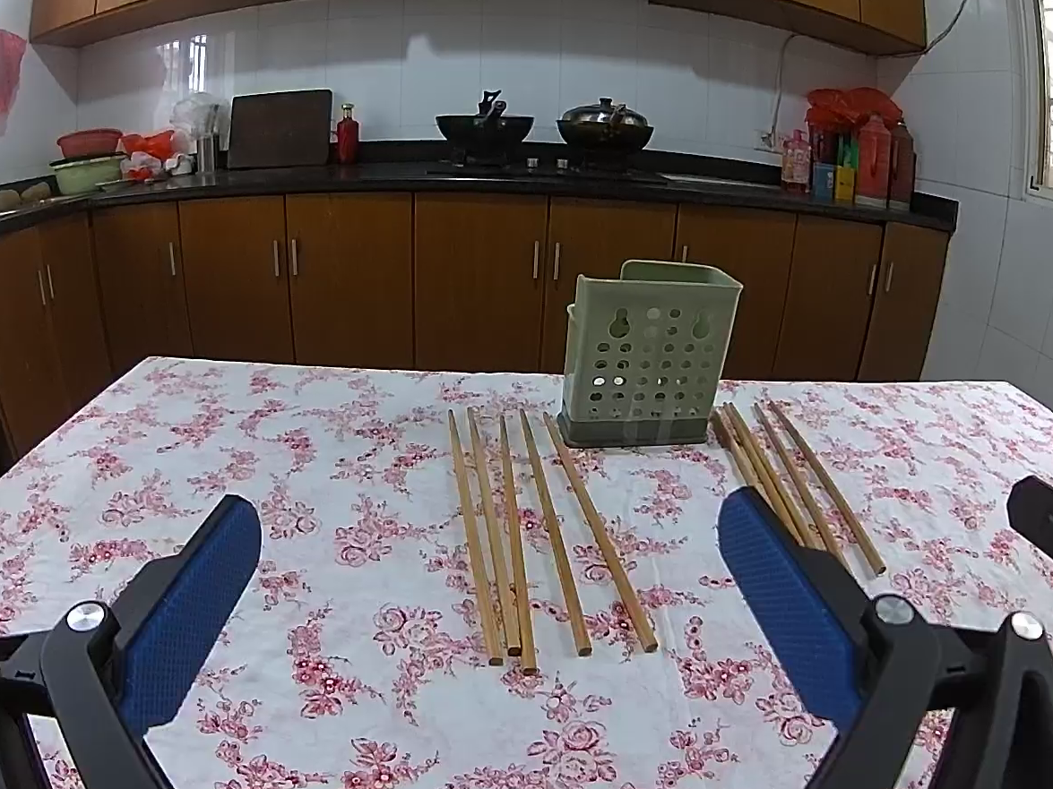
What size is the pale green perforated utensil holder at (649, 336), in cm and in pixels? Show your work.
True span: about 15.7 cm
Edges: (642, 444), (657, 261)
Span in pixels = sqrt((657 - 642)^2 + (444 - 261)^2) = 184 px
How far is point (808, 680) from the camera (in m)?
0.066
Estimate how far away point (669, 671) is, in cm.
23.5
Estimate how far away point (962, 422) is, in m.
0.479
